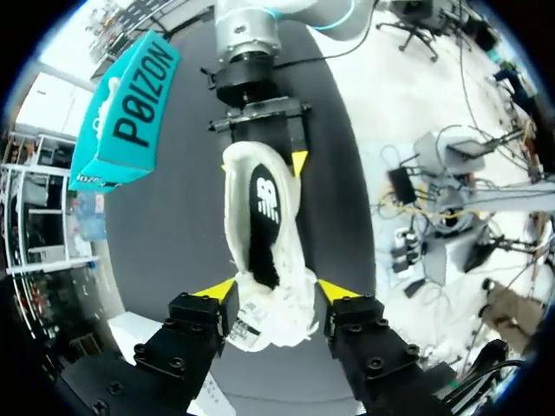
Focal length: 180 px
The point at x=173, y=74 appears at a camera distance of 34 centimetres.
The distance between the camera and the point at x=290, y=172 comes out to 25 centimetres.
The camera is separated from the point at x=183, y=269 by 32 centimetres.
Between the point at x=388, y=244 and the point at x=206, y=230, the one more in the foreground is the point at x=206, y=230.
